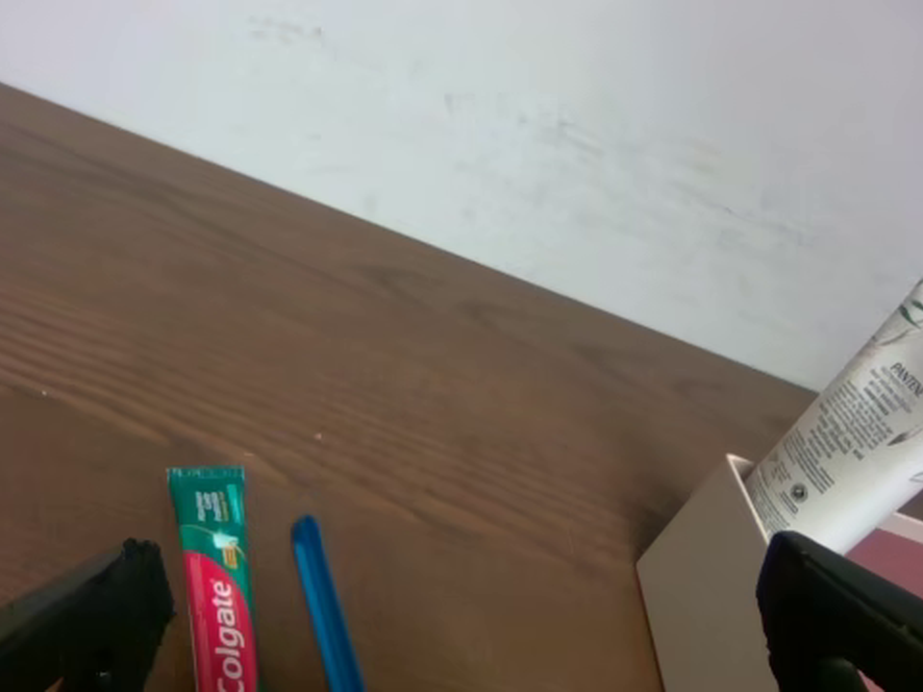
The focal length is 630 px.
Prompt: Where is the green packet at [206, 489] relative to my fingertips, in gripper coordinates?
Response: left 11.0 centimeters, down 11.0 centimeters, forward 15.5 centimeters

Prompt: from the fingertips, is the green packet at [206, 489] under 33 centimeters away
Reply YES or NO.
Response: YES

